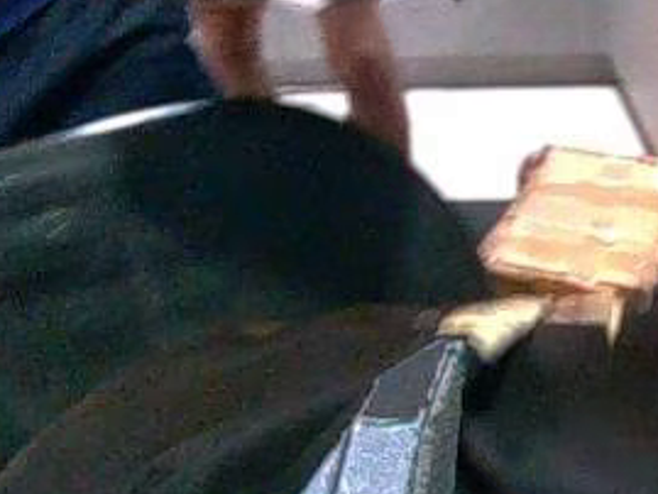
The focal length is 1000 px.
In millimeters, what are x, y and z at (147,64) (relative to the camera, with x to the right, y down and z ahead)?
(-94, -97, 558)

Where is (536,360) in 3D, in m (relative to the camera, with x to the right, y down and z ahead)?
(0.063, 0.035, 0.297)

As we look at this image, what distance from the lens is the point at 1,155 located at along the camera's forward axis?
43.9 centimetres

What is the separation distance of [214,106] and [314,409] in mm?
244

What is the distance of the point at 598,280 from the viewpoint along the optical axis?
1.101m

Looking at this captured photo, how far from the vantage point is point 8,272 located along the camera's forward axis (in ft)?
1.400

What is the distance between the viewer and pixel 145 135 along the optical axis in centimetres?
45.3

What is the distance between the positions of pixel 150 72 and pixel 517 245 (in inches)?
27.65

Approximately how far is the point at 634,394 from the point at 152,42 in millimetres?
368

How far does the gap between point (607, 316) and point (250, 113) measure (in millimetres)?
219

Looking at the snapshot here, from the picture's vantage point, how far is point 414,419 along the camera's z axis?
8.8cm

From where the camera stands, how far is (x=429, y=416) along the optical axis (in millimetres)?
89

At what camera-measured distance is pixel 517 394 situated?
0.936 feet

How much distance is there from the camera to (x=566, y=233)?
1.173m

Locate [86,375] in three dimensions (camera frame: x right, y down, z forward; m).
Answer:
(-0.096, 0.053, 0.431)

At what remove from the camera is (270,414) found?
25.0cm
